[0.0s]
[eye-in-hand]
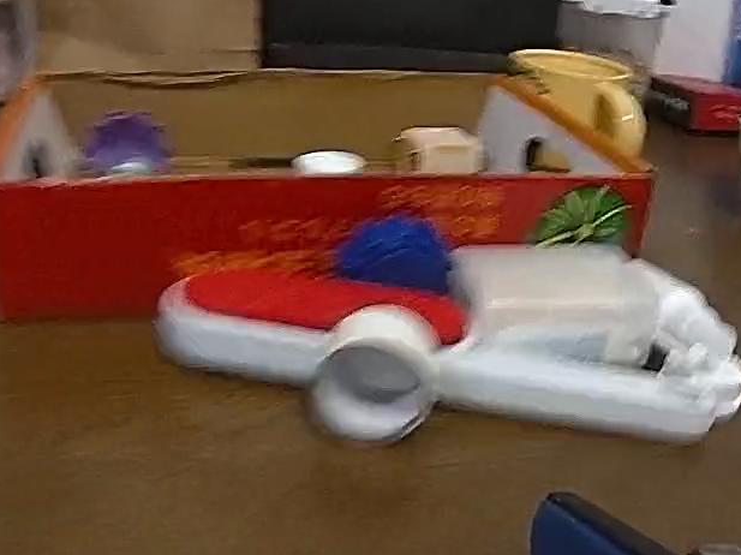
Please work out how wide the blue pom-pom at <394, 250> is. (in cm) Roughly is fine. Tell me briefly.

Looks like 3 cm.

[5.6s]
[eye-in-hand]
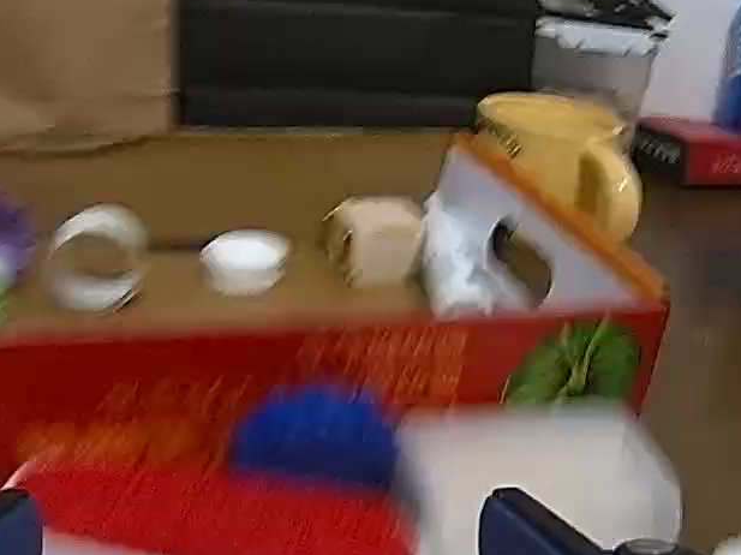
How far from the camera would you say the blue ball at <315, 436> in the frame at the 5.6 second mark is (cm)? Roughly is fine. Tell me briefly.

27 cm from the camera.

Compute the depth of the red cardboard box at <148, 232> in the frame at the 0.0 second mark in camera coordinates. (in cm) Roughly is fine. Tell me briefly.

Approximately 40 cm.

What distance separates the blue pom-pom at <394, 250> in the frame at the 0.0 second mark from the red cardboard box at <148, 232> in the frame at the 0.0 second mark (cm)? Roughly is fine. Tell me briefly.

About 11 cm, straight-line.

